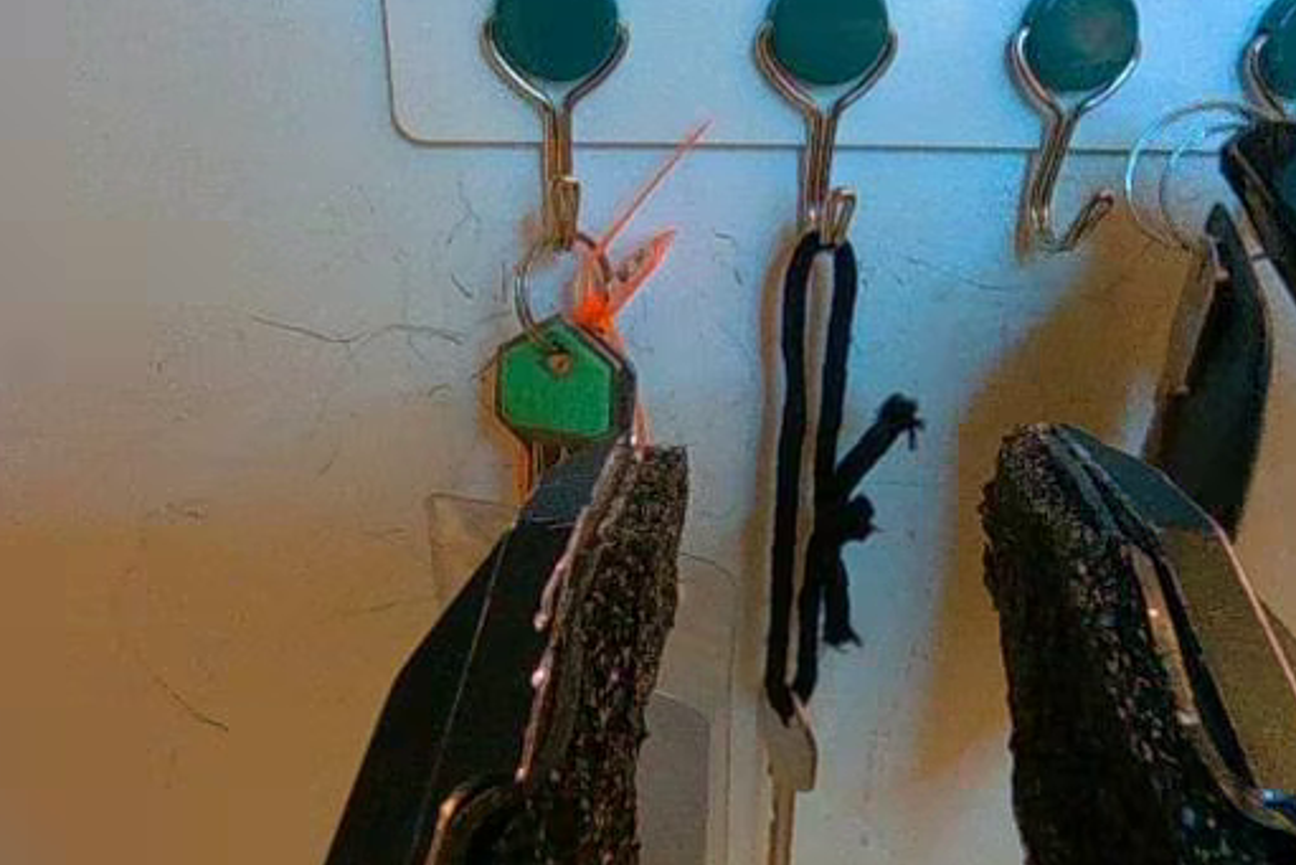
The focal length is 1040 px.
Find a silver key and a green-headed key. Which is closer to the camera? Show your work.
Silver key: pixel (792, 747), depth ≈ 16.0 cm
Green-headed key: pixel (566, 391), depth ≈ 12.6 cm
Depths: 12.6 < 16.0
Closer to the camera: green-headed key
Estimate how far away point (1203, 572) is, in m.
0.078
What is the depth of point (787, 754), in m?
0.161
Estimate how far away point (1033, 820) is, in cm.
8.8
